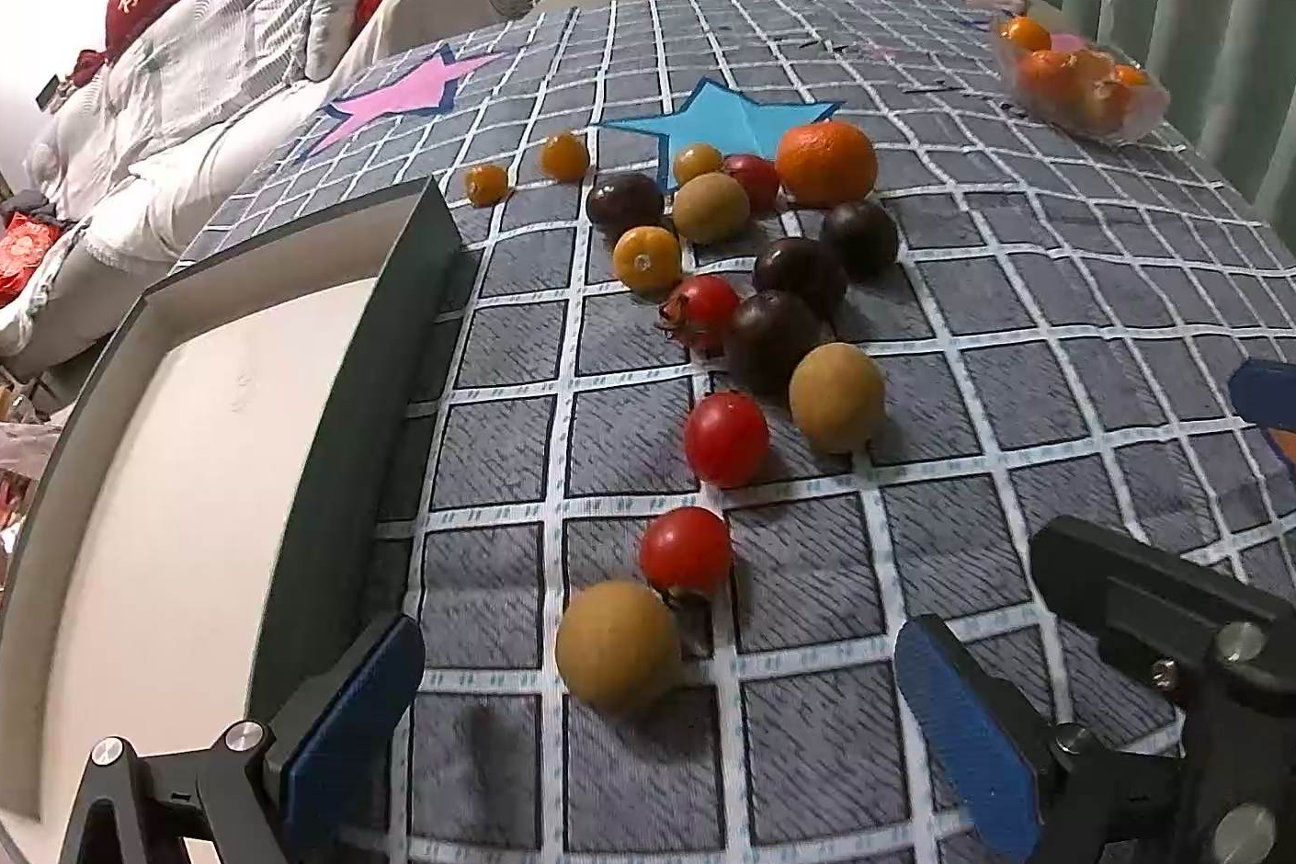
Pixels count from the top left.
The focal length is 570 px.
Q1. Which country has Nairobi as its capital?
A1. Kenya

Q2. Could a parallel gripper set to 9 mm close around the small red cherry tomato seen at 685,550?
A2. No

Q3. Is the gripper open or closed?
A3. The gripper is open, with its two blue-padded fingers spread apart.

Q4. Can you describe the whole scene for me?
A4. A gripper reaches over a table covered with a gray cloth with a white grid, where small round red, yellow, tan and dark fruits are scattered near a larger orange one. An open box with a pale inside sits on the left, and a clear container of orange fruit is at the far right. Star shapes in pink and blue lie on the cloth, and a seat draped in white fabric is in the background.

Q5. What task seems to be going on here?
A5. It looks like the gripper is being used to pick up the small round fruits, perhaps to sort them or put them in the box.

